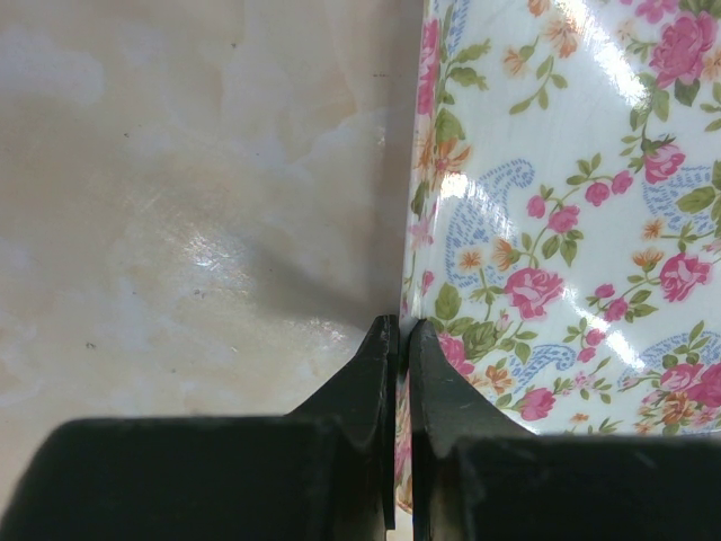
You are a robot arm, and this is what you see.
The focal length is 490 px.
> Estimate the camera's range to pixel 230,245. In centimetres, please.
13.1 centimetres
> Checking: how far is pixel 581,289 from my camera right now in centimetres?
15.1 centimetres
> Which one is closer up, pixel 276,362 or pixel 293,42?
Pixel 293,42
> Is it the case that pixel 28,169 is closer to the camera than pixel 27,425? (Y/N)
Y
